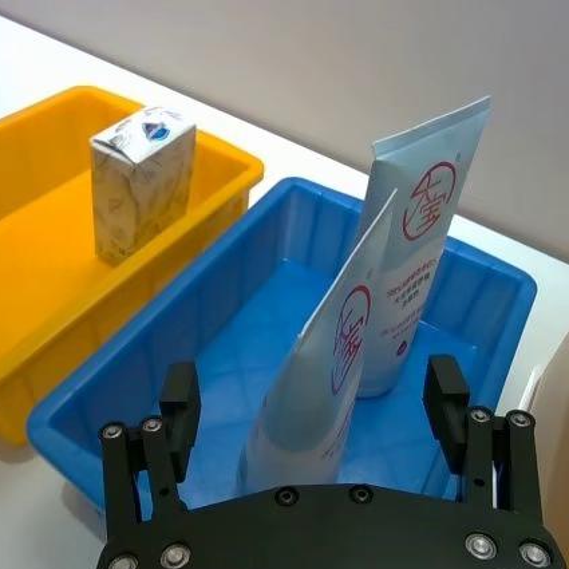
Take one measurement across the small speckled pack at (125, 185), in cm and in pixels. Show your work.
Physical size ~ 6.7 cm
Edges: (91, 187), (190, 184)
Size in the image = sqrt((190 - 91)**2 + (187 - 184)**2) = 99 px
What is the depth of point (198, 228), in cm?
32.8
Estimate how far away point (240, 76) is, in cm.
51.8
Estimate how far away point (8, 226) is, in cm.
38.4
